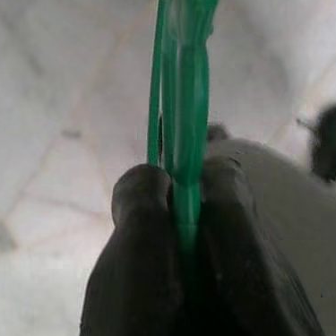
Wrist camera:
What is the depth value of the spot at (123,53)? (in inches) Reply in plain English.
Roughly 22.7 inches from the viewpoint.
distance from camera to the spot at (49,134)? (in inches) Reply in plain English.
23.6 inches or so.
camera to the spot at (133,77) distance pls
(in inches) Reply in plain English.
It's roughly 23.0 inches from the lens.
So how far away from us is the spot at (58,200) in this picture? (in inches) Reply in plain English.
That's 24.3 inches.
